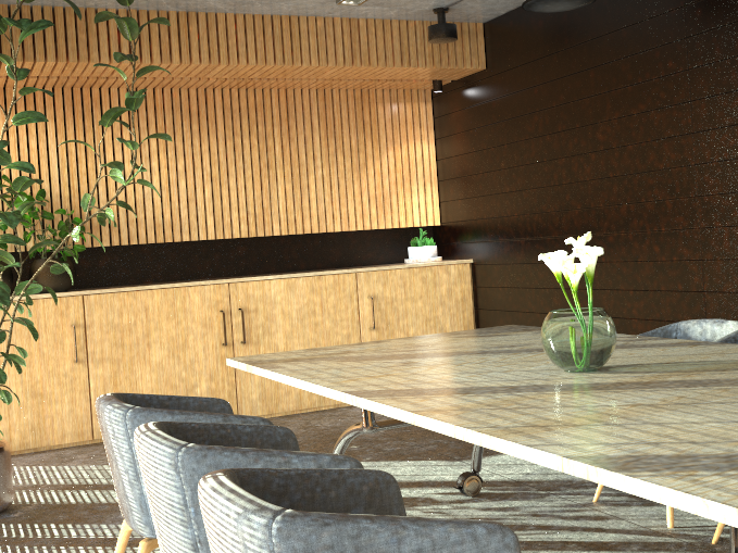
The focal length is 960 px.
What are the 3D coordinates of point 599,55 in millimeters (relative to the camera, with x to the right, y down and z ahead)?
(1800, -1724, 7429)

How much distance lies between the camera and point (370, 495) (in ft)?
9.03

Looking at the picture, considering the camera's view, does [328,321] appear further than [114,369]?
Yes

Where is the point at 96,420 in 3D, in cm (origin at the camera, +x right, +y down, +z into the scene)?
(-226, 120, 811)

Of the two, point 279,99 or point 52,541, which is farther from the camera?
point 279,99

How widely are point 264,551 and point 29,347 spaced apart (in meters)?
6.35

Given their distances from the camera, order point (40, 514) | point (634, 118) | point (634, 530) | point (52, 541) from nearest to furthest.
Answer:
point (634, 530) → point (52, 541) → point (40, 514) → point (634, 118)

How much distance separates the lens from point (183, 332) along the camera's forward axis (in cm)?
839

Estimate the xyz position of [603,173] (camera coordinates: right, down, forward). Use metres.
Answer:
(1.85, -0.81, 7.50)

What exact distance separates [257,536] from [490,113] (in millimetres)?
7347

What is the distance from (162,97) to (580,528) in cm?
602

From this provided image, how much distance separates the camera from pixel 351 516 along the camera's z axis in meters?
2.11

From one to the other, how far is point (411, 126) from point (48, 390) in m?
4.40

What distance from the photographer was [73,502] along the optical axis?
6159 millimetres

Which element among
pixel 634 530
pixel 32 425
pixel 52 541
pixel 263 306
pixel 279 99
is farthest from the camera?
pixel 279 99

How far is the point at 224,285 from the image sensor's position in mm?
8531

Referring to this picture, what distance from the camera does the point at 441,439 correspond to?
23.7ft

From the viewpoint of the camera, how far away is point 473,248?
9.49 m

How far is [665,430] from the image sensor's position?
258 cm

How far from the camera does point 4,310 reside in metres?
5.94

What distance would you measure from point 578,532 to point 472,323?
15.9 feet

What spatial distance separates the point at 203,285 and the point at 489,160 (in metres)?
2.90

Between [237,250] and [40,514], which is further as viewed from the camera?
[237,250]
